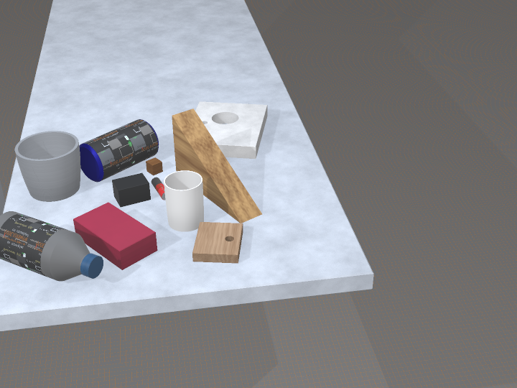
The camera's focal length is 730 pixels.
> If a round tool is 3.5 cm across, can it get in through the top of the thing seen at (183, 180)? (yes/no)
Yes.
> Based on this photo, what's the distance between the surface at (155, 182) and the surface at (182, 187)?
About 8.6 cm.
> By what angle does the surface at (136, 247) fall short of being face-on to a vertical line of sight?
About 89°.
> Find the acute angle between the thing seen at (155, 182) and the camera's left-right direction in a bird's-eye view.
About 65°.
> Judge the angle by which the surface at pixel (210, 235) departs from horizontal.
About 0°.
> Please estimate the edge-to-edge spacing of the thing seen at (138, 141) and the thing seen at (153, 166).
About 1.1 cm.
